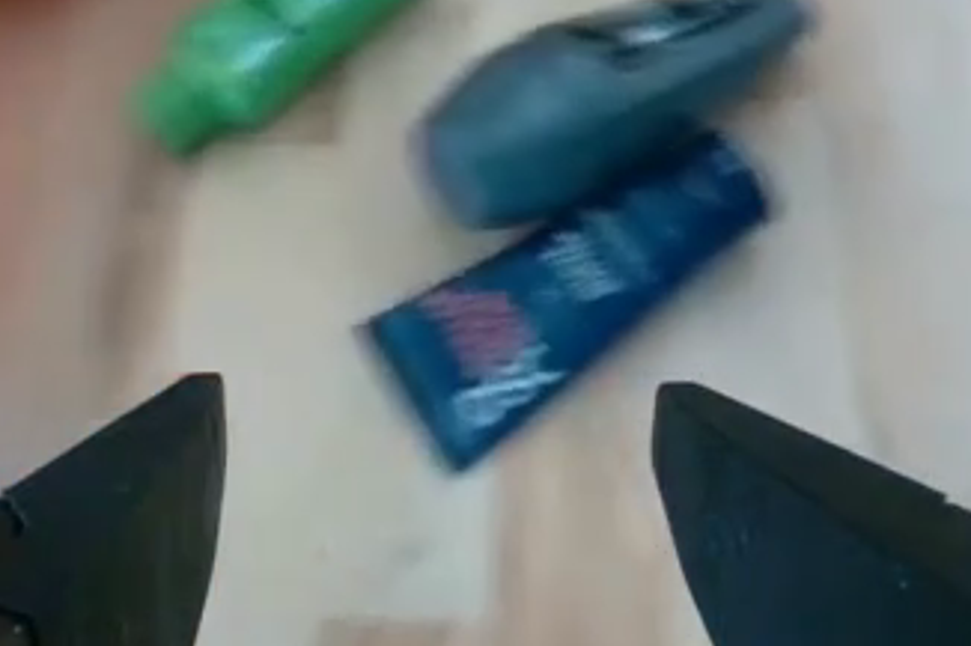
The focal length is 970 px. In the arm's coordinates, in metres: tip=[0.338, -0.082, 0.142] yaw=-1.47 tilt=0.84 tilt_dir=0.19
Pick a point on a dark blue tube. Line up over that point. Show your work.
Dark blue tube: at (570, 290)
Spot straight below the gripper: (459, 594)
Offset right in the image ≈ 0.031 m
Offset up in the image ≈ 0.068 m
Image right, in the arm's axes = (cos(yaw), sin(yaw)) = (cos(-1.47), sin(-1.47)) = (0.101, -0.995)
Image up, in the arm's axes = (-sin(yaw), cos(yaw)) = (0.995, 0.101)
Move = offset right × image right + offset up × image up = 0.031 × (0.101, -0.995) + 0.068 × (0.995, 0.101) = (0.071, -0.024) m
Goal = tip + move = (0.338, -0.082) + (0.071, -0.024) = (0.409, -0.106) m
Distance to move = √(0.071² + (-0.024)²) = 0.075 m
Lined up already (within 0.02 m)? 0.075 ≥ 0.02, so no
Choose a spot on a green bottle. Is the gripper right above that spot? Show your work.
Green bottle: at (290, 13)
Spot straight below the gripper: (459, 594)
Offset right in the image ≈ -0.038 m
Offset up in the image ≈ 0.151 m
Image right, in the arm's axes = (cos(yaw), sin(yaw)) = (cos(-1.47), sin(-1.47)) = (0.101, -0.995)
Image up, in the arm's axes = (-sin(yaw), cos(yaw)) = (0.995, 0.101)
Move = offset right × image right + offset up × image up = -0.038 × (0.101, -0.995) + 0.151 × (0.995, 0.101) = (0.146, 0.053) m
Goal = tip + move = (0.338, -0.082) + (0.146, 0.053) = (0.484, -0.029) m
Distance to move = √(0.146² + 0.053²) = 0.155 m
Lined up (within 0.02 m)? 0.155 ≥ 0.02, so no
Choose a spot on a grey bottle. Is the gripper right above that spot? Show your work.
Grey bottle: at (615, 75)
Spot straight below the gripper: (459, 594)
Offset right in the image ≈ 0.043 m
Offset up in the image ≈ 0.109 m
Image right, in the arm's axes = (cos(yaw), sin(yaw)) = (cos(-1.47), sin(-1.47)) = (0.101, -0.995)
Image up, in the arm's axes = (-sin(yaw), cos(yaw)) = (0.995, 0.101)
Move = offset right × image right + offset up × image up = 0.043 × (0.101, -0.995) + 0.109 × (0.995, 0.101) = (0.113, -0.032) m
Goal = tip + move = (0.338, -0.082) + (0.113, -0.032) = (0.451, -0.114) m
Distance to move = √(0.113² + (-0.032)²) = 0.117 m
Lined up (within 0.02 m)? 0.117 ≥ 0.02, so no
